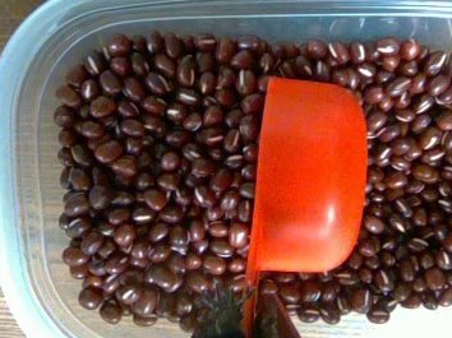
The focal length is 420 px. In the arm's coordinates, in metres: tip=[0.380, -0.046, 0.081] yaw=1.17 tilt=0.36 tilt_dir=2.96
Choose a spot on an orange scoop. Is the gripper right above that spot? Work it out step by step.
Orange scoop: pixel (312, 163)
Going straight down, the gripper lands at: (270, 223)
Offset right in the picture ~ 0.013 m
Offset up in the picture ~ 0.033 m
Picture right, in the arm's axes = (cos(yaw), sin(yaw)) = (cos(1.17), sin(1.17)) = (0.390, 0.921)
Picture up, in the arm's axes = (-sin(yaw), cos(yaw)) = (-0.921, 0.390)
Move = offset right * picture right + offset up * picture up = 0.013 * (0.390, 0.921) + 0.033 * (-0.921, 0.390) = (-0.025, 0.025) m
New position = tip + move = (0.380, -0.046) + (-0.025, 0.025) = (0.355, -0.021) m
Length of the move = sqrt((-0.025)**2 + 0.025**2) = 0.035 m
Lined up (within 0.02 m)? 0.035 >= 0.02, so no
